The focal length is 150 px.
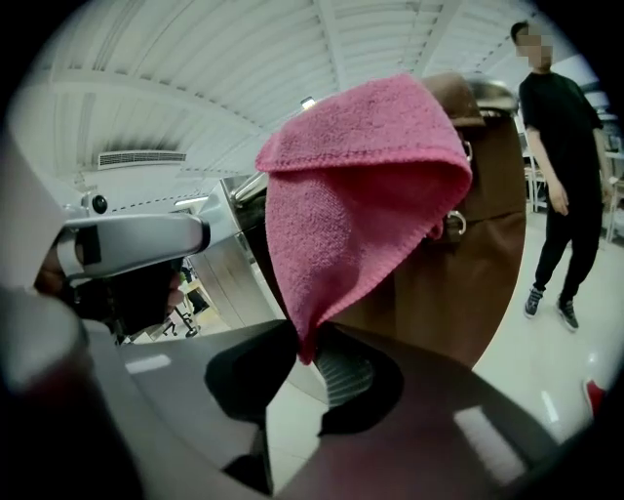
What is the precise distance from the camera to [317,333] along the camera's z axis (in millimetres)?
95

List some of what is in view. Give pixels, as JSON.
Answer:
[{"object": "cloth", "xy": [360, 196]}]
